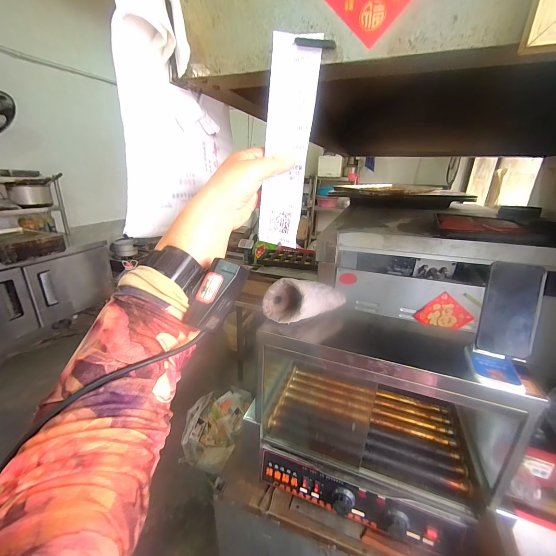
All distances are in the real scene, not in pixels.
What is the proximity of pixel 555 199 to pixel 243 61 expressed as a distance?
5.086 ft

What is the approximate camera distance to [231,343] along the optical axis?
231.6 centimetres

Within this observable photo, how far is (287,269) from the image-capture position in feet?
8.167

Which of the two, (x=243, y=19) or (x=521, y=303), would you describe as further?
(x=521, y=303)

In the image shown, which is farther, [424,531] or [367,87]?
[367,87]

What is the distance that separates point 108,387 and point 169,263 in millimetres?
111

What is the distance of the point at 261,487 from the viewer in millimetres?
725

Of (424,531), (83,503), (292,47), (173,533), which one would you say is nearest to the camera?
(83,503)

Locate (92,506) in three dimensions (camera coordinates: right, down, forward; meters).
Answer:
(-0.112, 0.138, 0.162)

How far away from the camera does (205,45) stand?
0.330 m

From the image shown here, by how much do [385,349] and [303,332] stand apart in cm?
18.1

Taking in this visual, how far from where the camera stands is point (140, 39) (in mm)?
308

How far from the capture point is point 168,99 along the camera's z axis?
0.365 metres

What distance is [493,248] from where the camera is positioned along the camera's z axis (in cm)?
75.6

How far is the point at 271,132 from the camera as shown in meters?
0.318

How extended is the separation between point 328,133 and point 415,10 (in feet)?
4.105

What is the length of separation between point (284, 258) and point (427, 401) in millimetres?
1924

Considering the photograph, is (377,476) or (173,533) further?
(173,533)

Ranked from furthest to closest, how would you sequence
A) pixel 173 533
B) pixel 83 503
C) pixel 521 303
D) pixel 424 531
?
pixel 173 533
pixel 424 531
pixel 521 303
pixel 83 503

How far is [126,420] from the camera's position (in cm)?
20.9

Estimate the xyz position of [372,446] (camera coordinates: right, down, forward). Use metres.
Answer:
(0.232, 0.414, 0.663)

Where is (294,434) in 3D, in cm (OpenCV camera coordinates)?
(4.4, 41.3, 71.3)

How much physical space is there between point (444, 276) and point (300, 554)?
946 millimetres
